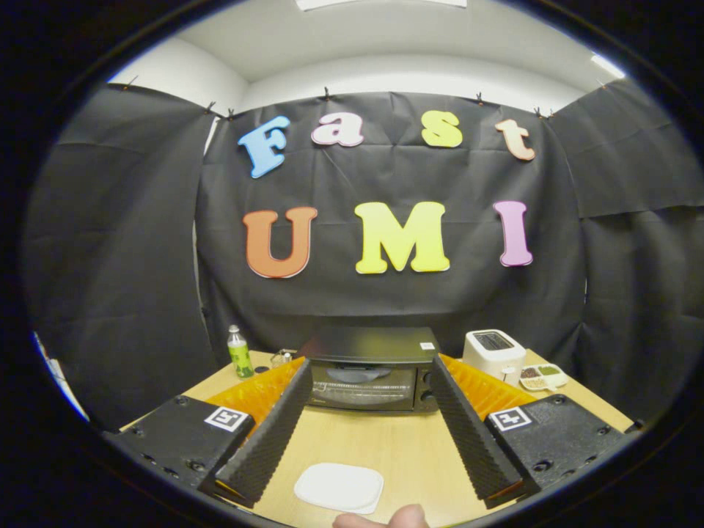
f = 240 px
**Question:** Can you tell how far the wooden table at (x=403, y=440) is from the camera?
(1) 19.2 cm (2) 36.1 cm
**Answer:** 2

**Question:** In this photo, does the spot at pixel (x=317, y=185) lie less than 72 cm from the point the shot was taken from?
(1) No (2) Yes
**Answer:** 1

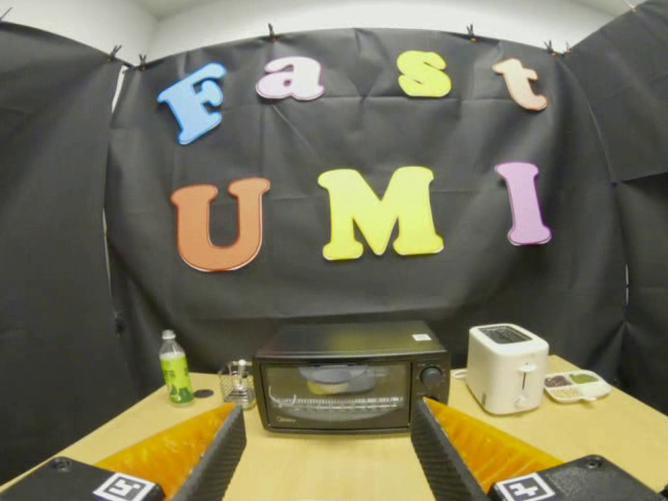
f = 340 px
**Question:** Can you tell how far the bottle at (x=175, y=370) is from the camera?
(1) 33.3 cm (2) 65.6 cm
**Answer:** 2

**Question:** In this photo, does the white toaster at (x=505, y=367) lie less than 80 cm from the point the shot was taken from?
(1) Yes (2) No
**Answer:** 1

